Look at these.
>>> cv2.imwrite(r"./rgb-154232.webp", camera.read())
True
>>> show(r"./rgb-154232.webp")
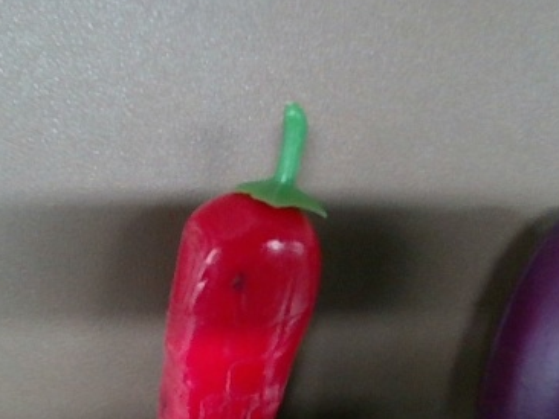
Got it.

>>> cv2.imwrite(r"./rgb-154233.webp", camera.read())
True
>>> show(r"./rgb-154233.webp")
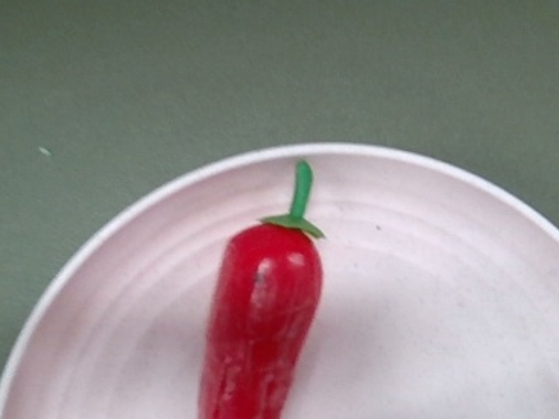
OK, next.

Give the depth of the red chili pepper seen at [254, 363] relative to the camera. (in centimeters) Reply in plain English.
The red chili pepper seen at [254, 363] appears at a camera distance of 16.3 cm.
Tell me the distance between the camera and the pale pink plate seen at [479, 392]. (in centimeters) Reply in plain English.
Relative to the camera, the pale pink plate seen at [479, 392] sits at a depth of 18.7 cm.
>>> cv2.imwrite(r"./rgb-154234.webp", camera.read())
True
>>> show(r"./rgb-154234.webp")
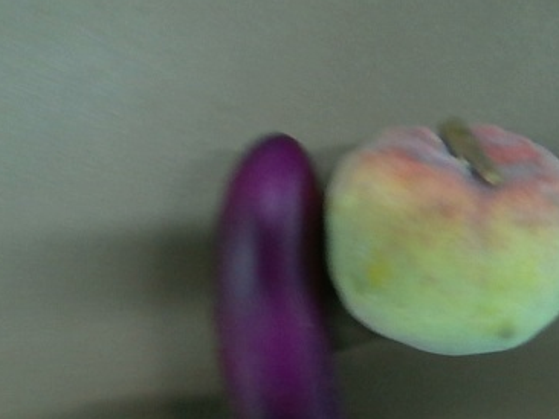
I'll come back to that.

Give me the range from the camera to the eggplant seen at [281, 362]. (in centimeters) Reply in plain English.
The camera's distance to the eggplant seen at [281, 362] comes out to 19.3 cm.
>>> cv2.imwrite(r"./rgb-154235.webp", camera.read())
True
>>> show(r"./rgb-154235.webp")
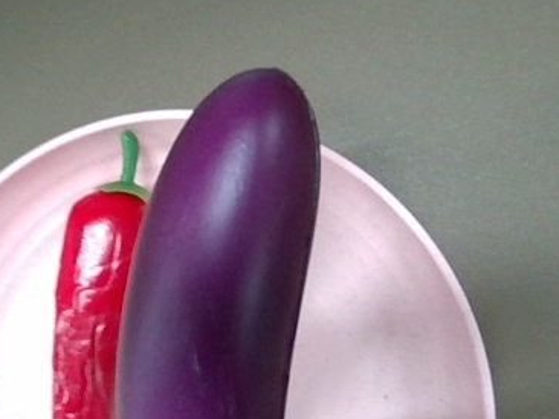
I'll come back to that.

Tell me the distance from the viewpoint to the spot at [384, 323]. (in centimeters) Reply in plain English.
The depth of the spot at [384, 323] is 19.3 cm.
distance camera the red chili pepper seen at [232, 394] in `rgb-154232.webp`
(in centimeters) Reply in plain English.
By my estimate, the red chili pepper seen at [232, 394] in `rgb-154232.webp` is 12.1 cm from the camera.
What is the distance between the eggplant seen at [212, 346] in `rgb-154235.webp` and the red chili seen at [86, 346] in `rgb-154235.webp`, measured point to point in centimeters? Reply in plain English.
From the eggplant seen at [212, 346] in `rgb-154235.webp` to the red chili seen at [86, 346] in `rgb-154235.webp` it is 8.9 cm.
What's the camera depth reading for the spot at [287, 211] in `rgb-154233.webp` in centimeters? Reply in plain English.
By my estimate, the spot at [287, 211] in `rgb-154233.webp` is 18.0 cm from the camera.
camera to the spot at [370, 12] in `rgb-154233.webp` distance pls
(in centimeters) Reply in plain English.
The spot at [370, 12] in `rgb-154233.webp` is at a depth of 20.9 cm.
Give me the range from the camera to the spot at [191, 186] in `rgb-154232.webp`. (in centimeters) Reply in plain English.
Relative to the camera, the spot at [191, 186] in `rgb-154232.webp` sits at a depth of 14.1 cm.
